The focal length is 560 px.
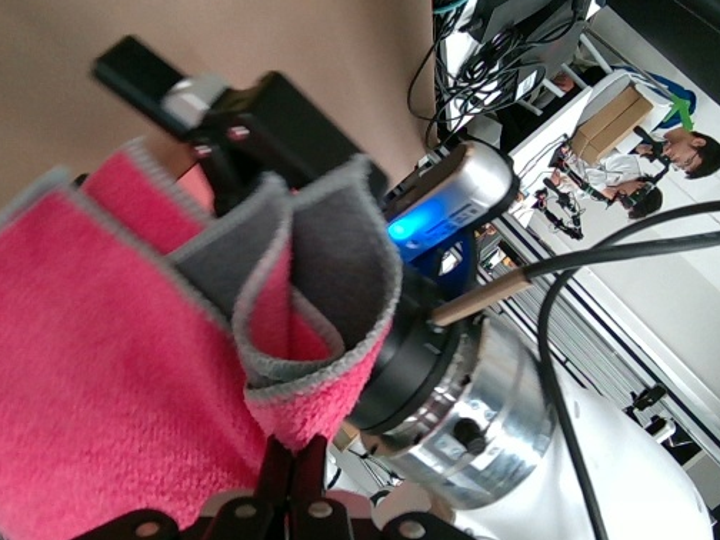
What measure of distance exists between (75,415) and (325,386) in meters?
0.09

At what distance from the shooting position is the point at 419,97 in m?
1.10

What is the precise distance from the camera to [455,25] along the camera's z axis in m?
0.96

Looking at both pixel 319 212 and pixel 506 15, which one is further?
pixel 506 15

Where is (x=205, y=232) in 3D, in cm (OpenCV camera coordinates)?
(-5.4, -1.3, 19.0)

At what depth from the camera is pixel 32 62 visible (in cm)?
46.9

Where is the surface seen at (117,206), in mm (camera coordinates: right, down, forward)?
(-91, -24, 202)

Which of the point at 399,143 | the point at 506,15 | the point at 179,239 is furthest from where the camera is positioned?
the point at 399,143

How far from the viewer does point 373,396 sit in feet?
0.78

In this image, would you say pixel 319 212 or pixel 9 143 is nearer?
pixel 319 212

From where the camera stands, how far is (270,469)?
0.456ft

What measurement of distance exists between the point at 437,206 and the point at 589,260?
0.07 meters

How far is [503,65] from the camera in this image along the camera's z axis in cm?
115.9

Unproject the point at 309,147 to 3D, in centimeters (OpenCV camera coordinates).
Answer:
(-2.2, -5.2, 23.3)

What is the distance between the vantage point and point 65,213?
19.7 centimetres

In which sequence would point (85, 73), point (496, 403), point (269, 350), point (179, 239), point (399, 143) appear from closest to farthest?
point (269, 350)
point (179, 239)
point (496, 403)
point (85, 73)
point (399, 143)

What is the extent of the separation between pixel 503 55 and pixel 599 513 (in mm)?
1037

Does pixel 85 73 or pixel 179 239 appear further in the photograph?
pixel 85 73

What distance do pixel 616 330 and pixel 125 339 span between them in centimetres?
123.4

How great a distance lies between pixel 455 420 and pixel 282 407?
0.12 m

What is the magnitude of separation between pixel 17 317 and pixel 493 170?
19.5cm

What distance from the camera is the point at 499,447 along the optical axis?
0.25 m

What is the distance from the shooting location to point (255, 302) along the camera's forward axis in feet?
0.55
